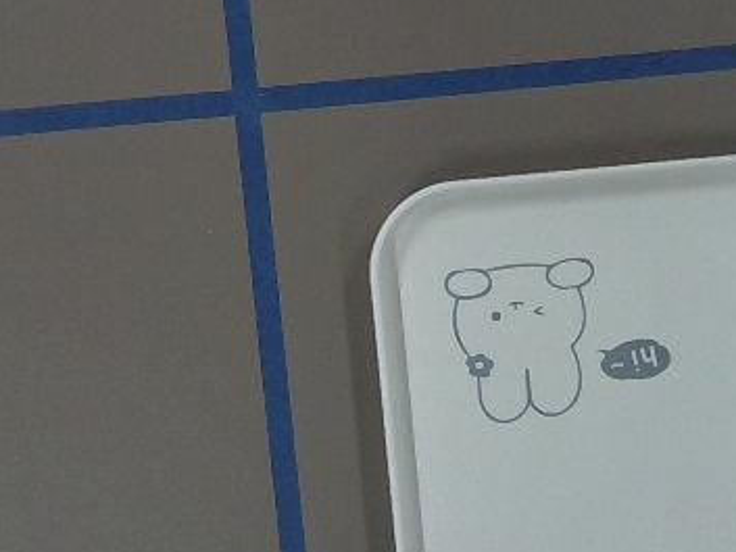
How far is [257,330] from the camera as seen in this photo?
15.23 inches

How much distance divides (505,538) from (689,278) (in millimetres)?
128

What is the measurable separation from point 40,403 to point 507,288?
187 mm

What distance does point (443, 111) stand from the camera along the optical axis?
37.9 centimetres

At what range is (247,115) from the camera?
378mm

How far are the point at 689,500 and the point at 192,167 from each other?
0.787 ft

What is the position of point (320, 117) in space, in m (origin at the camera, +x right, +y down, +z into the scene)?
(-0.019, -0.062, 0.379)

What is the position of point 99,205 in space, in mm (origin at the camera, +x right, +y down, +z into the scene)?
(-103, -28, 380)

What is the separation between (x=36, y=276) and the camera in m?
0.383

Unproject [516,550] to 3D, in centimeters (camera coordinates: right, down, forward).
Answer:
(6.0, 11.0, 39.5)

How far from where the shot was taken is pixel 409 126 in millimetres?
380

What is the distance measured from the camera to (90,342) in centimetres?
38.6

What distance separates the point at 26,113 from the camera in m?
0.377

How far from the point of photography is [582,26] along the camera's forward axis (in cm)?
37.7

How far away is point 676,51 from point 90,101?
0.232 meters

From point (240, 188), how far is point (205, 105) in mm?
35

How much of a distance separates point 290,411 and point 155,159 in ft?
0.367

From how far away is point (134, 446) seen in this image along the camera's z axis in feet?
1.282
